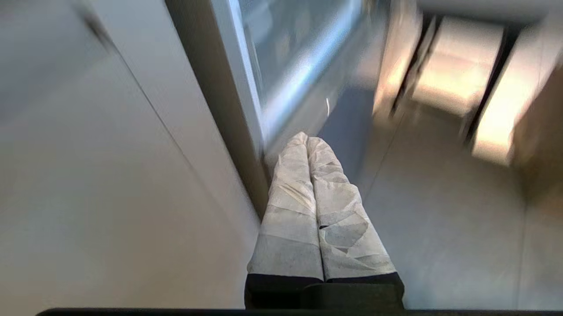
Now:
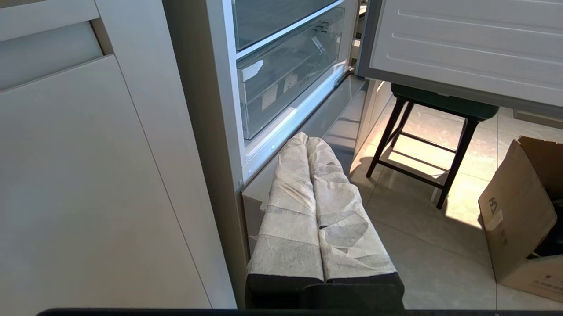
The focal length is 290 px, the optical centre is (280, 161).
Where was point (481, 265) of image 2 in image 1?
[510, 194]
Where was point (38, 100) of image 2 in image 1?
[48, 114]
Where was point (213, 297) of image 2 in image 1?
[248, 249]
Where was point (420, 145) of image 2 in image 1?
[449, 70]
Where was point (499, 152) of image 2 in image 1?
[541, 69]
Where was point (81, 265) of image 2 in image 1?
[125, 249]
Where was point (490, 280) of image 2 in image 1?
[518, 208]
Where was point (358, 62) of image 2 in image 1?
out of view
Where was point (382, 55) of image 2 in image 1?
out of view
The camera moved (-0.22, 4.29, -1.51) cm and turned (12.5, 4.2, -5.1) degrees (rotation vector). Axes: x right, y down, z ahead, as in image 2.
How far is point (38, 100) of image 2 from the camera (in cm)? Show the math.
In image 1: (48, 114)
Lens distortion: small
With the camera's turn undone = (48, 114) rotated by (-12.5, -4.2, 5.1) degrees = (19, 154)
Parallax in y = 154 - 100 = 54 px
Pixels from centre = 154 - 161 = -7 px
Depth = (focal length · move down - pixels from centre · move ahead) / parallax = (290 · 4.29 - (-7) · (-1.51)) / 54 = (1244.1 - 10.57) / 54 = 1233.53 / 54 = 22.8 cm
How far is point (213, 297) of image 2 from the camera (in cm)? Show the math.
In image 1: (248, 249)
Lens distortion: small
With the camera's turn undone = (248, 249) rotated by (-12.5, -4.2, 5.1) degrees = (210, 321)
Parallax in y = 321 - 297 = 24 px
Pixels from centre = 321 - 161 = 160 px
Depth = (focal length · move down - pixels from centre · move ahead) / parallax = (290 · 4.29 - 160 · (-1.51)) / 24 = (1244.1 - (-241.6)) / 24 = 1485.7 / 24 = 61.9 cm
